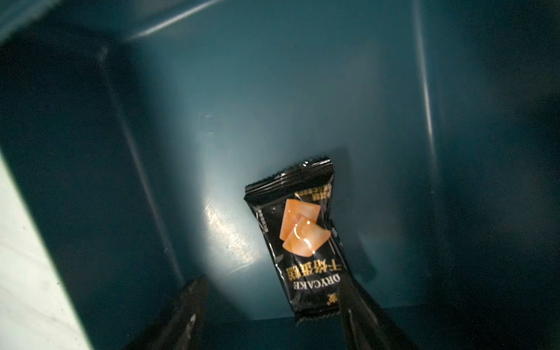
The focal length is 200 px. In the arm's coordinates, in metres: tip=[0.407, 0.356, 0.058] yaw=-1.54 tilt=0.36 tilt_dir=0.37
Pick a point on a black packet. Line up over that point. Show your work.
Black packet: pixel (302, 239)
Going straight down, the gripper lands at: (280, 262)
Offset right in the image ≈ 0.012 m
Offset up in the image ≈ 0.015 m
Image right, in the arm's axes = (cos(yaw), sin(yaw)) = (cos(-1.54), sin(-1.54)) = (0.031, -1.000)
Image up, in the arm's axes = (-sin(yaw), cos(yaw)) = (1.000, 0.031)
Move = offset right * image right + offset up * image up = 0.012 * (0.031, -1.000) + 0.015 * (1.000, 0.031) = (0.015, -0.012) m
Goal = tip + move = (0.407, 0.356) + (0.015, -0.012) = (0.422, 0.344) m
Distance to move = sqrt(0.015^2 + (-0.012)^2) = 0.019 m
Lined up already (within 0.02 m)? 0.019 < 0.02, so yes
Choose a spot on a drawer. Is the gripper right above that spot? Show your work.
Drawer: pixel (236, 91)
Going straight down, the gripper lands at: (280, 262)
Offset right in the image ≈ -0.029 m
Offset up in the image ≈ 0.095 m
Image right, in the arm's axes = (cos(yaw), sin(yaw)) = (cos(-1.54), sin(-1.54)) = (0.031, -1.000)
Image up, in the arm's axes = (-sin(yaw), cos(yaw)) = (1.000, 0.031)
Move = offset right * image right + offset up * image up = -0.029 * (0.031, -1.000) + 0.095 * (1.000, 0.031) = (0.094, 0.032) m
Goal = tip + move = (0.407, 0.356) + (0.094, 0.032) = (0.501, 0.388) m
Distance to move = sqrt(0.094^2 + 0.032^2) = 0.099 m
Lined up (within 0.02 m)? 0.099 >= 0.02, so no
